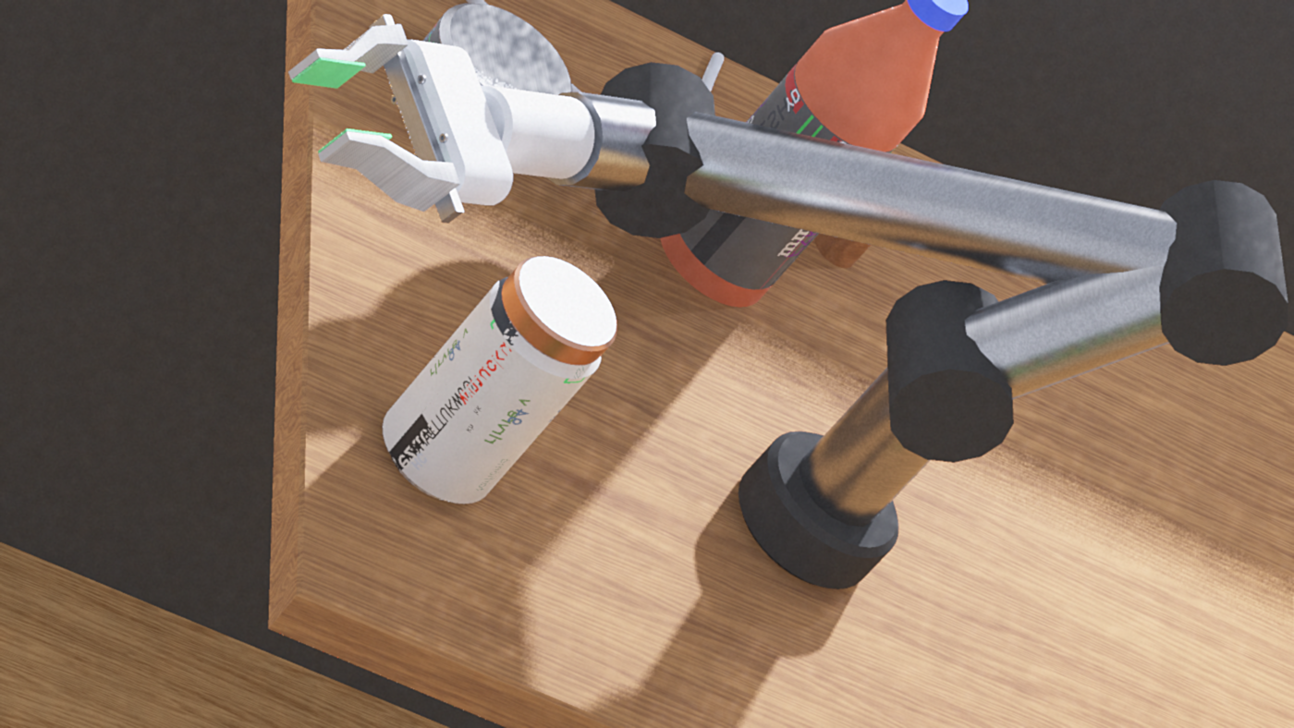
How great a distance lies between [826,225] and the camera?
250.8 cm

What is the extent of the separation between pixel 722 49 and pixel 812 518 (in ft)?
2.41

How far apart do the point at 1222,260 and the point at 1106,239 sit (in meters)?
0.07

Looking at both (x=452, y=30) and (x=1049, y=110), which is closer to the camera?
(x=452, y=30)

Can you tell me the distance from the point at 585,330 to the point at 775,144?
0.22 metres

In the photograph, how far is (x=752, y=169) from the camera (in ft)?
8.25

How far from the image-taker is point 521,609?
2382 mm

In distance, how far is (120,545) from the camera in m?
3.48

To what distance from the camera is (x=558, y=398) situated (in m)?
2.35

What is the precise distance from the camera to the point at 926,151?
3.25 metres

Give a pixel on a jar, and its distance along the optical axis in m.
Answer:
(499, 380), 2.344 m

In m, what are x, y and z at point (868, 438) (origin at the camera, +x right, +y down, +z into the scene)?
(0.113, 0.038, 2.491)

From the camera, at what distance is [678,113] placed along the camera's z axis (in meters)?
2.54

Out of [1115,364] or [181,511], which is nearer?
[1115,364]

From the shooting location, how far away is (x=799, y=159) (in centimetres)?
250.8

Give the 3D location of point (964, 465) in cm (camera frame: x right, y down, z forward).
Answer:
(17.5, 5.6, 268.6)

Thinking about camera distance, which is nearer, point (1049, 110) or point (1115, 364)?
point (1115, 364)

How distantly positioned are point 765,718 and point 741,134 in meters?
0.31
